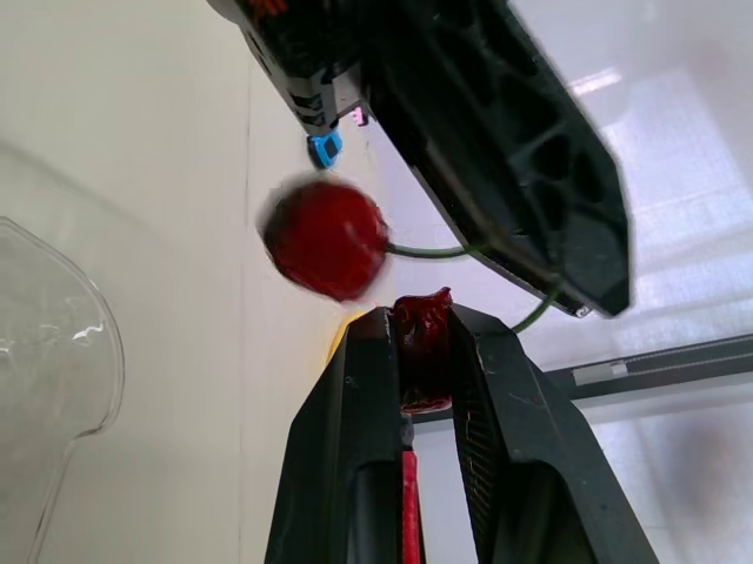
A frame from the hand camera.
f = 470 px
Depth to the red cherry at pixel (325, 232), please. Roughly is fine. About 10 centimeters.
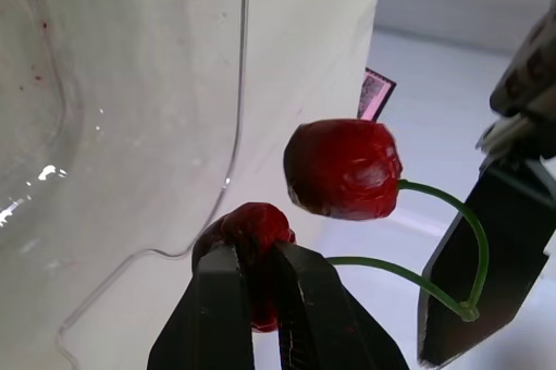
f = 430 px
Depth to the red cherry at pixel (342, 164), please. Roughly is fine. About 10 centimeters.
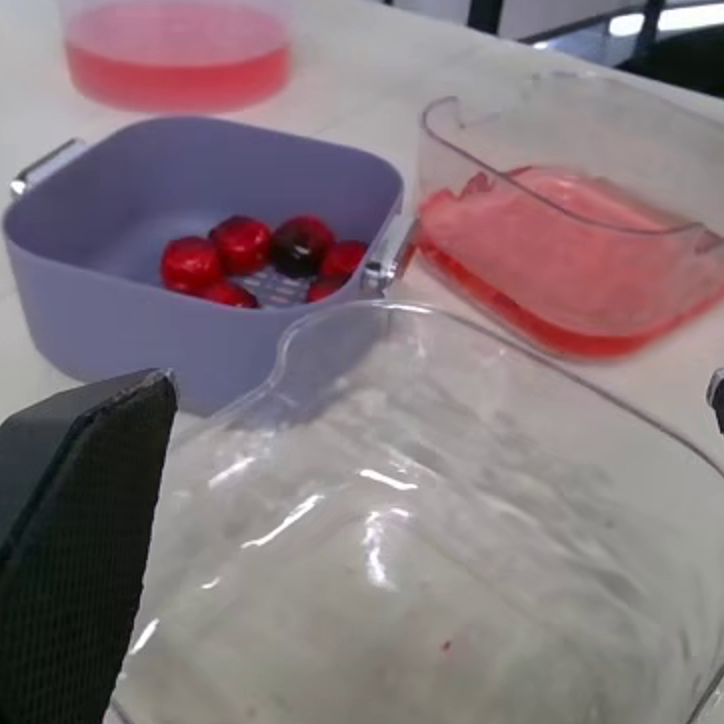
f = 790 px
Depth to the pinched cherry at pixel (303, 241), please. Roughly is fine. About 37 centimeters.
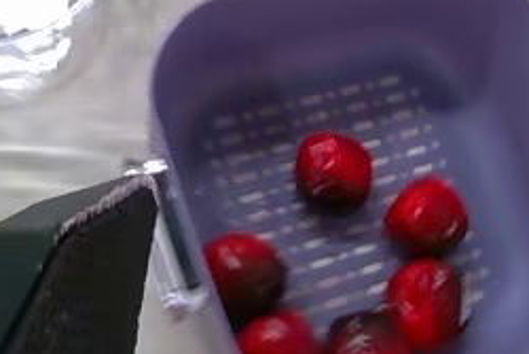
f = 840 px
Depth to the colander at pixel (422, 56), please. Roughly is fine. About 35 centimeters.
